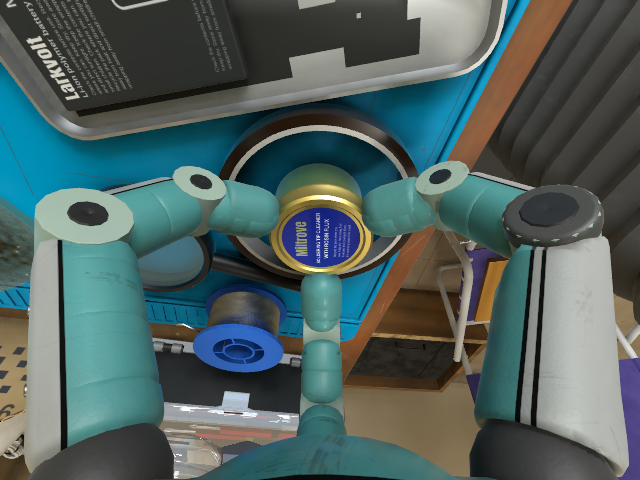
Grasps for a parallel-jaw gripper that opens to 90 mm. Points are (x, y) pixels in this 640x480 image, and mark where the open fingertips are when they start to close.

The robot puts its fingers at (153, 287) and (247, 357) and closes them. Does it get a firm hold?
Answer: No

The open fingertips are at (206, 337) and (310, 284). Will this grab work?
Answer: No

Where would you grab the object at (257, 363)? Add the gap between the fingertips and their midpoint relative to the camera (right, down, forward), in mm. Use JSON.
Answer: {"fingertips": [[175, 306], [303, 324]], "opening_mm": 76, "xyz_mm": [-47, 46, 191]}

